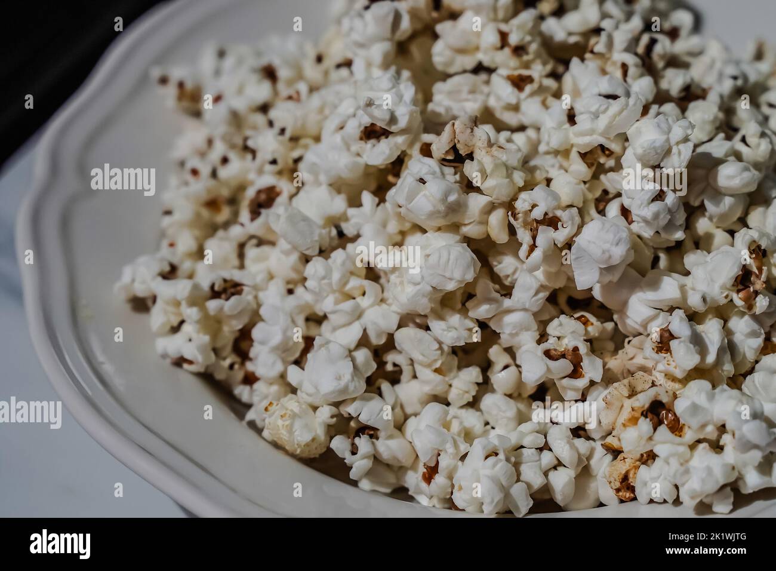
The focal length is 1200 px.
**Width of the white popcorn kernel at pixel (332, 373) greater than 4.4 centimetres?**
Nope.

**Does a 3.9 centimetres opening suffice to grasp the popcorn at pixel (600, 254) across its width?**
Yep.

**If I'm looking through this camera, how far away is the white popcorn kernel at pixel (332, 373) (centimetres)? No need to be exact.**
37

